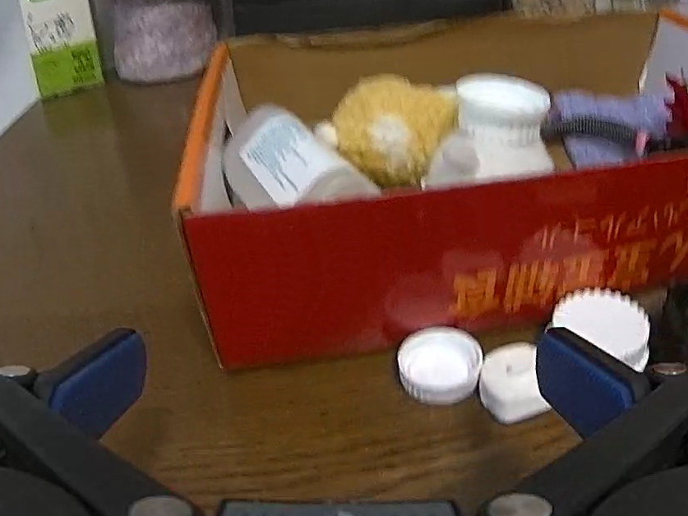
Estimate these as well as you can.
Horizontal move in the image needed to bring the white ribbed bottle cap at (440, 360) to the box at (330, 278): left.
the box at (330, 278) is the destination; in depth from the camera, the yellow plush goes closer
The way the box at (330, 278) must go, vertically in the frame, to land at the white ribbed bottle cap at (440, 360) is down.
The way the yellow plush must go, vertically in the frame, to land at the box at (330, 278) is down.
